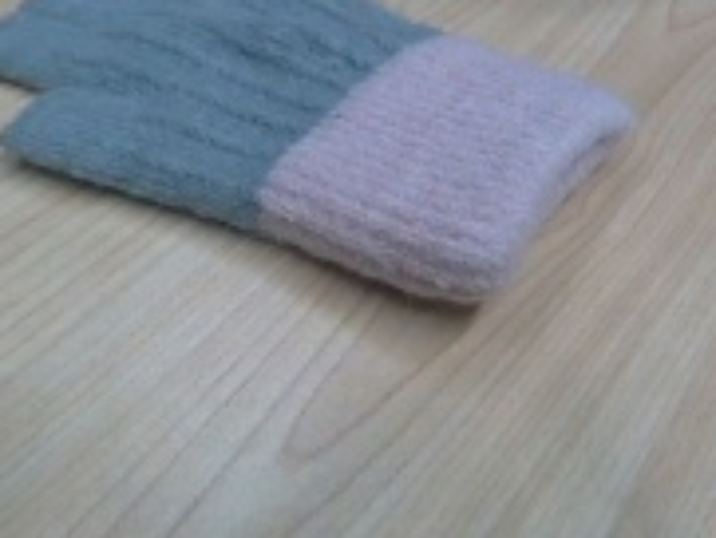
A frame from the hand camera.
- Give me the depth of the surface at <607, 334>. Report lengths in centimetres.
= 17.2
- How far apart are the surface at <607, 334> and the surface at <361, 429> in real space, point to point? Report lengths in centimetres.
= 5.3
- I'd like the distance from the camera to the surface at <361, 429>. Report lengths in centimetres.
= 15.1
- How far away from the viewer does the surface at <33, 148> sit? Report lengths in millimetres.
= 185
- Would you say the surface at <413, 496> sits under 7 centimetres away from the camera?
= nope
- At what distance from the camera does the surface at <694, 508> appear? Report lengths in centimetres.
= 14.7
